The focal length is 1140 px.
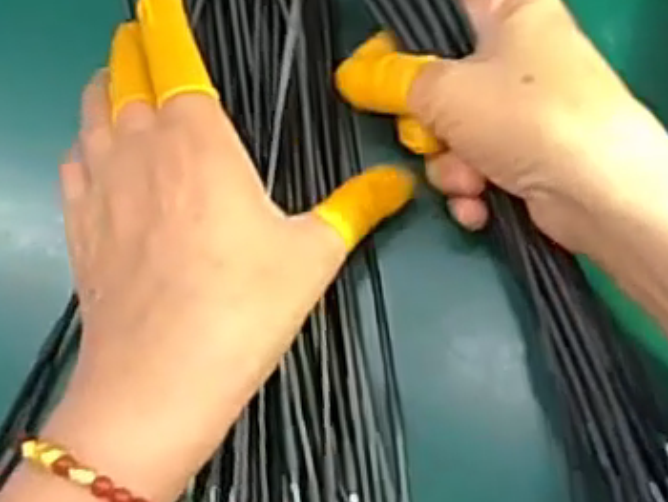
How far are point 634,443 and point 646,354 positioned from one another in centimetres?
3.3

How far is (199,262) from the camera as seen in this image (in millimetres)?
350

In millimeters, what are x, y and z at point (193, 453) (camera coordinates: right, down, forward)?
(-40, 58, 339)

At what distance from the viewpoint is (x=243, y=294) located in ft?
1.163

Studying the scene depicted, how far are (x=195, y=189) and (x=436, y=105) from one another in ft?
0.264

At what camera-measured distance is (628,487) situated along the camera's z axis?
0.370 m

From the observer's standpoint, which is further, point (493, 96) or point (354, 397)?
point (354, 397)

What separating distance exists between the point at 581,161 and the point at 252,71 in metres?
0.140

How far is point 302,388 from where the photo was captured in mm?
392

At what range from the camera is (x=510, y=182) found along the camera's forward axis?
1.162 ft

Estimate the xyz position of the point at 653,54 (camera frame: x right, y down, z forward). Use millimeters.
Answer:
(121, -74, 419)

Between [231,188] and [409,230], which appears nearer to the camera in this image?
[231,188]

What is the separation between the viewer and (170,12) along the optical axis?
1.295 ft

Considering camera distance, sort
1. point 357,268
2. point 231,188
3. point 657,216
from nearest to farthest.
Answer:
point 657,216 < point 231,188 < point 357,268

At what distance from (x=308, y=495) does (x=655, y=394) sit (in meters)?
0.122

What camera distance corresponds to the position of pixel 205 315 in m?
0.346

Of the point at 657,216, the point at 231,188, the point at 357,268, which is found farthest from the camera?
the point at 357,268

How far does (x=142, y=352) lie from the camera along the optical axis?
0.343 m

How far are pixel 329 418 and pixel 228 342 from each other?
60 millimetres

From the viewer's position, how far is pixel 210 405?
1.123 ft

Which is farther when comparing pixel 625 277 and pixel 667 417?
pixel 667 417

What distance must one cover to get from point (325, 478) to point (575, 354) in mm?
92

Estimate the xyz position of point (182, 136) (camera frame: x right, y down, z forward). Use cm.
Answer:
(-4.9, -3.7, 36.8)
